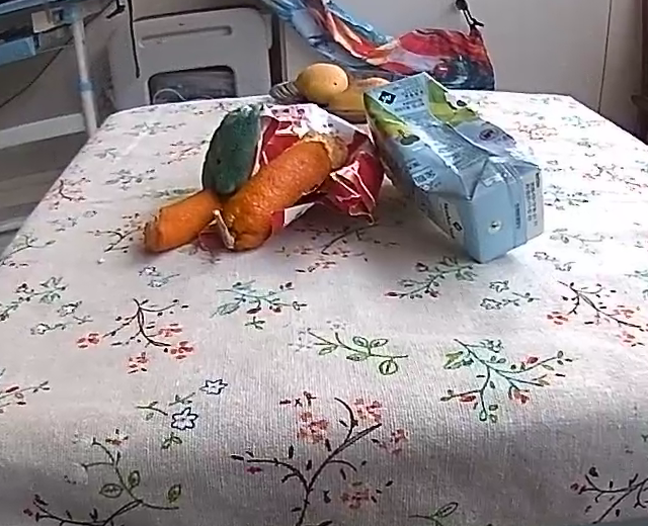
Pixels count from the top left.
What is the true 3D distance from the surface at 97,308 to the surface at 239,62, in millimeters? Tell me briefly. It's about 1190 millimeters.
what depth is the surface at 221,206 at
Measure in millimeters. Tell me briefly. The depth is 330 millimeters.
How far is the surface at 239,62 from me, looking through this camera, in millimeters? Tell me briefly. Its depth is about 1362 millimeters.
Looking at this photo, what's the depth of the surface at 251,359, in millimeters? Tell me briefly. 232 millimeters or so.
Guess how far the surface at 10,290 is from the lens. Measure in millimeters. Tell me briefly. It's about 294 millimeters away.
